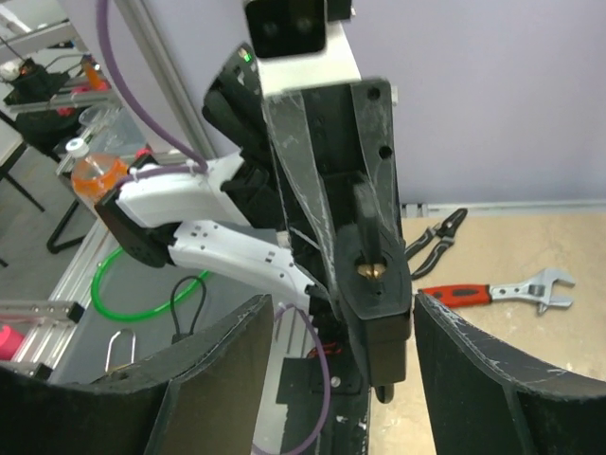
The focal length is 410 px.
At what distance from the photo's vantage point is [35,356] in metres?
0.71

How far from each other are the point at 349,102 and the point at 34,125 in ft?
5.63

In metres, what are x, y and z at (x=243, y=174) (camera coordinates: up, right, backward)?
(0.048, -0.053, -0.389)

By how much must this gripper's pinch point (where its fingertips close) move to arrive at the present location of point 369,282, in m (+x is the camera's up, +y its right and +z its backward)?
(0.007, 0.011, -0.005)

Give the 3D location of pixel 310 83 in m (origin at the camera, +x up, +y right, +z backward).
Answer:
(0.082, 0.005, -0.238)

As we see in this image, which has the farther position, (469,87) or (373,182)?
(469,87)

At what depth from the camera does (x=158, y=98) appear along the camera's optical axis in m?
0.69

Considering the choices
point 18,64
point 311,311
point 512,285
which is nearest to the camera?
point 311,311

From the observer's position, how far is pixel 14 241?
2273 mm

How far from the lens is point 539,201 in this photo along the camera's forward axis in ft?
2.37

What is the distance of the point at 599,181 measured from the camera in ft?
2.23

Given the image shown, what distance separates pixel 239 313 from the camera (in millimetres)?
117

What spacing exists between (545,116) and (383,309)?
620 mm

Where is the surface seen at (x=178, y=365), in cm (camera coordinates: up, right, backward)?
(-2.7, -2.4, -8.1)

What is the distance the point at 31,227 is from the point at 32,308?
1.84 m

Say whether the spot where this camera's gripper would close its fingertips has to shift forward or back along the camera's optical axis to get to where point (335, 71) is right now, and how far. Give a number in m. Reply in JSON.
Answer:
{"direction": "forward", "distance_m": 0.092}

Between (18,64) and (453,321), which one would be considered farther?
(18,64)

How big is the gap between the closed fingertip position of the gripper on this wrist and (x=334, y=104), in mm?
129

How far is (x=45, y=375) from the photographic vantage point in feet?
2.22

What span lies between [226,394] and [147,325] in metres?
0.66

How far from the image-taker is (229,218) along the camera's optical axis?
16.84 inches

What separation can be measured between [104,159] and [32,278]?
1625mm

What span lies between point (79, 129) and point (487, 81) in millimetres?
1457

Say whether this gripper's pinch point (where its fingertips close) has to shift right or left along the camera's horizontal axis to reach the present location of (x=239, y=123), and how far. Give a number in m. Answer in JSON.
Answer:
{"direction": "left", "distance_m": 0.061}

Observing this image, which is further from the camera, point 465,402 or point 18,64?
point 18,64

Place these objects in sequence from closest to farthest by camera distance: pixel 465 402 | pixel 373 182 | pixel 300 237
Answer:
pixel 465 402 < pixel 373 182 < pixel 300 237

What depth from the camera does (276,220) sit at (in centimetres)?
38.6
